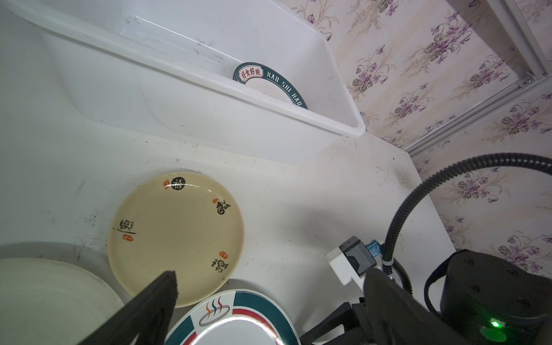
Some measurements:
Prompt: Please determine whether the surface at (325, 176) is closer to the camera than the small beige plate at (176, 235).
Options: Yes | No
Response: No

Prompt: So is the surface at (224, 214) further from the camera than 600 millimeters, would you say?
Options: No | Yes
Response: No

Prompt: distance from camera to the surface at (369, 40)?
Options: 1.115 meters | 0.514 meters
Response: 0.514 meters

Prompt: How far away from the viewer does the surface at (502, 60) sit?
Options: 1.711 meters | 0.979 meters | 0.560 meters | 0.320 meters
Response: 0.560 meters

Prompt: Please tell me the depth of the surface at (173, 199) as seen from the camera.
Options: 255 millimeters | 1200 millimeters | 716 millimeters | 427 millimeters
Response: 255 millimeters

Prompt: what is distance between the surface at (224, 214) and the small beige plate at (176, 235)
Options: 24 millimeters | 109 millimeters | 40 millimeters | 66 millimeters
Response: 66 millimeters

